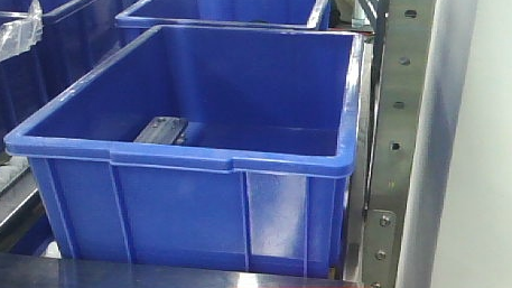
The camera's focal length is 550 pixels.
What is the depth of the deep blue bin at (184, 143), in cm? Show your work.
Real span ≈ 35.0 cm
Endpoints: (13, 130), (354, 156)
Span in the image = √((354 - 13)² + (156 - 130)²) = 342 px
Depth = focal length × real span / span in the image = 550 × 35.0 / 342 = 56.3 cm
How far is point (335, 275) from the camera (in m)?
0.621
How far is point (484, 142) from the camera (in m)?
0.748
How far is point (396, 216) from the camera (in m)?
0.707
